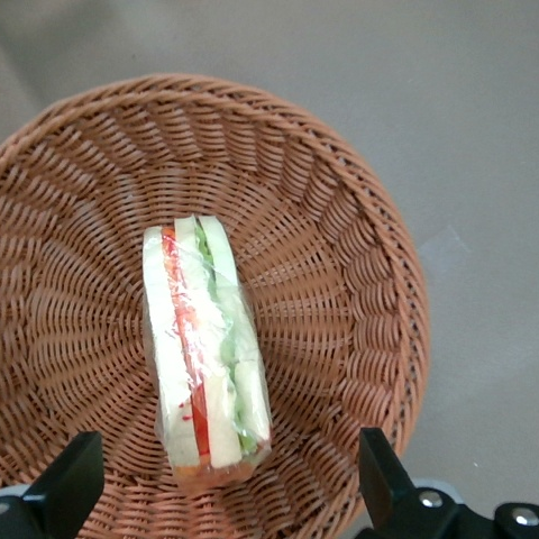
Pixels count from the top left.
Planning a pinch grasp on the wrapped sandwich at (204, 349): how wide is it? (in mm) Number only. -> 49
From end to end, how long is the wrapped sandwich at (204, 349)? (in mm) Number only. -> 133
